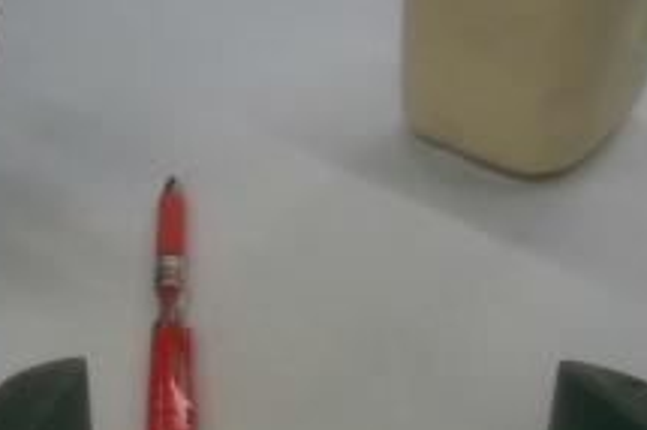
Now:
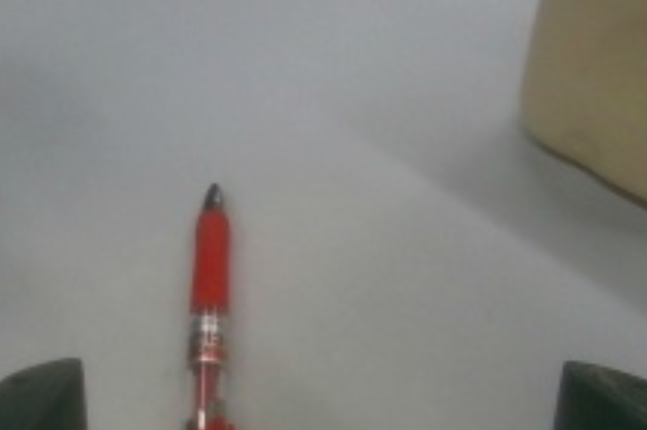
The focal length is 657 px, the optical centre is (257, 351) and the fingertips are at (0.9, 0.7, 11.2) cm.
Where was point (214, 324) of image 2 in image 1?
[174, 261]
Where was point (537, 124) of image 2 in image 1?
[414, 121]
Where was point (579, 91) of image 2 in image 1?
[436, 87]
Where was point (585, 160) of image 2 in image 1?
[451, 143]
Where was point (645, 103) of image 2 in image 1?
[480, 87]
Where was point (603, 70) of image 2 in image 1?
[448, 67]
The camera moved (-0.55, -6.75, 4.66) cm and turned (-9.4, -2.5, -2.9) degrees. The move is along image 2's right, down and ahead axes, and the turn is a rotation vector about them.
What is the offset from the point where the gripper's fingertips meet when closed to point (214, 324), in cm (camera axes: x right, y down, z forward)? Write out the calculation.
Match in image 1: (174, 261)
Lens distortion: small
Corrected for the turn = (174, 261) rotated by (9.4, 2.5, 2.9) degrees = (208, 145)
Disparity in y = 145 - 324 = -179 px
Pixels from centre = 145 - 351 = -206 px
Depth = (focal length · move down - pixels from centre · move ahead) / disparity = (657 · (-6.75) - (-206) · 4.66) / (-179) = (-4434.75 - (-959.96)) / (-179) = -3474.79 / (-179) = 19.4 cm
Right of the camera = (x - centre x) · depth / focal length = (214 - 257) · 19.4 / 657 = -1.3 cm
Down from the camera = (y - centre y) · depth / focal length = (324 - 351) · 19.4 / 657 = -0.8 cm
From the fingertips = (right, down, depth) - fingertips = (-1.3, -0.8, 19.4) - (0.9, 0.7, 11.2) = (-2.2, -1.5, 8.2) cm
Between the fingers? no
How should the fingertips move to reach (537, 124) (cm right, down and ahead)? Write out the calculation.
Match in image 1: (414, 121)
Lens distortion: small
Corrected for the turn = (414, 121) rotated by (9.4, 2.5, 2.9) degrees = (473, -2)
Disparity in y = -2 - 124 = -126 px
Pixels from centre = -2 - 351 = -353 px
Depth = (focal length · move down - pixels from centre · move ahead) / disparity = (657 · (-6.75) - (-353) · 4.66) / (-126) = (-4434.75 - (-1644.98)) / (-126) = -2789.77 / (-126) = 22.1 cm
Right of the camera = (x - centre x) · depth / focal length = (537 - 257) · 22.1 / 657 = 9.4 cm
Down from the camera = (y - centre y) · depth / focal length = (124 - 351) · 22.1 / 657 = -7.6 cm
From the fingertips = (right, down, depth) - fingertips = (9.4, -7.6, 22.1) - (0.9, 0.7, 11.2) = (8.5, -8.3, 10.9) cm
Between the fingers? no
